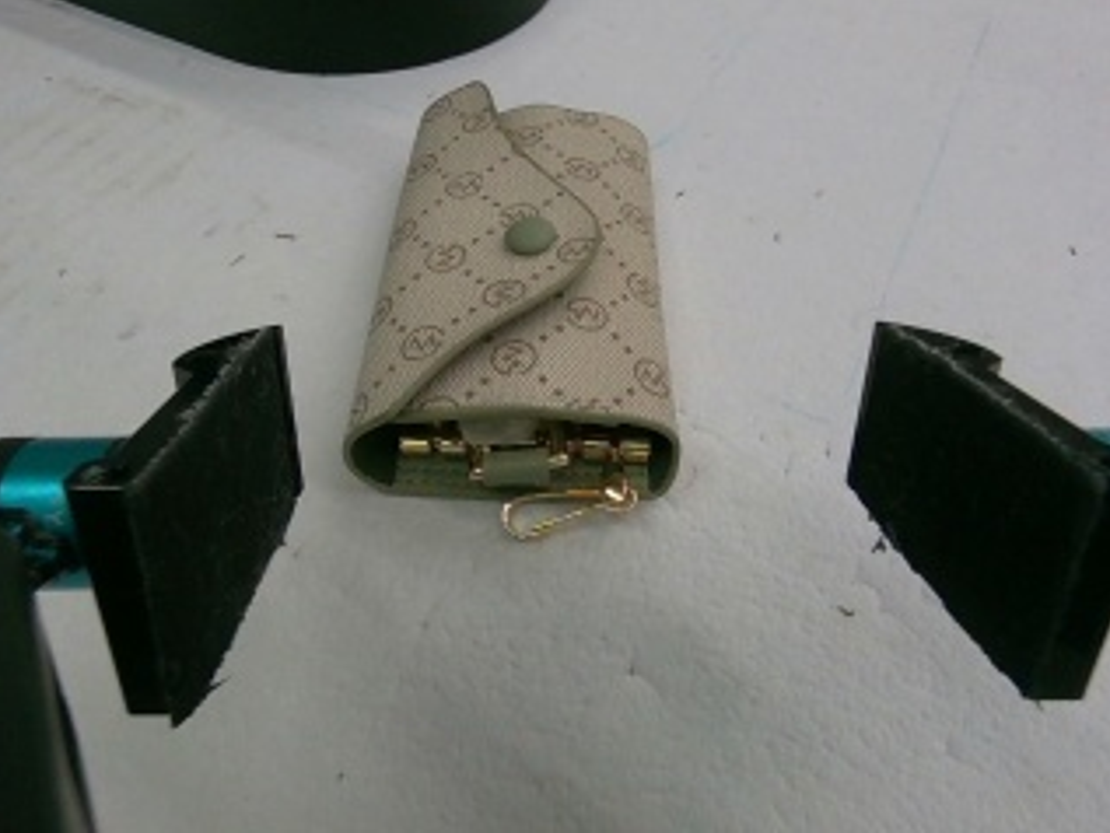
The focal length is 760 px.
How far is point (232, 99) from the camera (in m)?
0.239
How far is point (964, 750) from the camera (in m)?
0.121
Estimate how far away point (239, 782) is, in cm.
11.9
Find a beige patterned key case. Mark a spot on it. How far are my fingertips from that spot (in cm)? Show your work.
Where the fingertips would meet: at (573, 456), depth ≈ 11.2 cm
Beige patterned key case: at (512, 397), depth ≈ 13.6 cm
Ahead = object depth - fingertip depth = 13.6 - 11.2 = 2.4 cm
Right of the fingertips ≈ -0.9 cm
Down from the fingertips ≈ -0.9 cm
Distance = √(ahead² + right² + down²) = √(2.4² + (-0.9)² + (-0.9)²) = 2.7 cm
